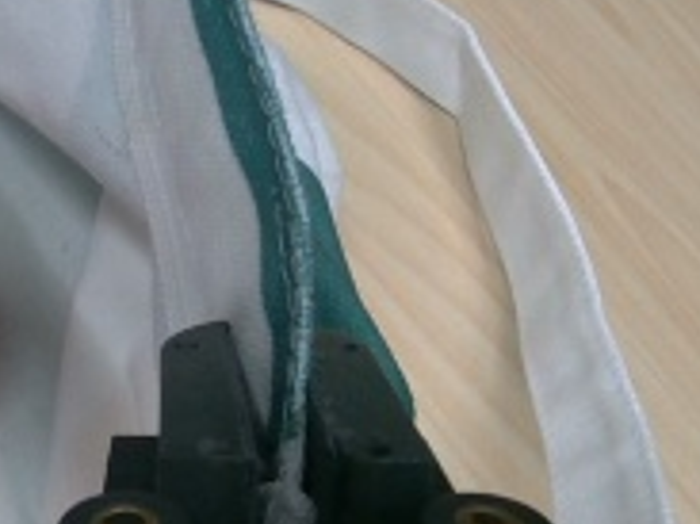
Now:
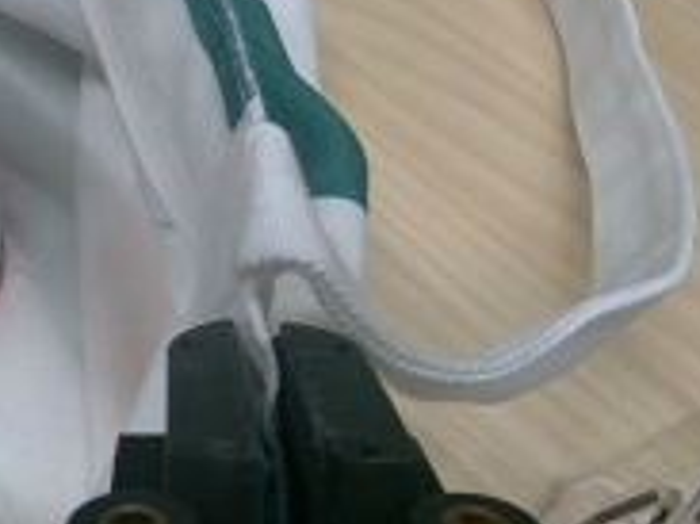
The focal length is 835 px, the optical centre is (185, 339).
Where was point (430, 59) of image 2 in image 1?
[442, 264]
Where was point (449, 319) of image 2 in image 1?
out of view
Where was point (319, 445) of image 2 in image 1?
on the gripper
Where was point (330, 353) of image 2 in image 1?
on the gripper
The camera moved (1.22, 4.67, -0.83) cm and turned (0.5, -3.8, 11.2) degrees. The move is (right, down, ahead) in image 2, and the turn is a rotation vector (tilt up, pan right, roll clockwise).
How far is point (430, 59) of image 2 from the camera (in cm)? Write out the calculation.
In image 1: (442, 264)
Lens distortion: small
With the camera's turn undone = (442, 264) rotated by (-0.5, 3.8, -11.2) degrees = (484, 215)
Shift in y = 215 - 59 = 156 px
Pixels from centre = 215 - 339 = -124 px
Depth = (focal length · move down - pixels from centre · move ahead) / shift = (835 · 4.67 - (-124) · (-0.83)) / 156 = (3899.45 - 102.92) / 156 = 3796.53 / 156 = 24.3 cm
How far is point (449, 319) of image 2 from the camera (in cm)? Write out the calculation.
In image 1: out of view, so can't triangulate
Depth ≈ 20.5 cm
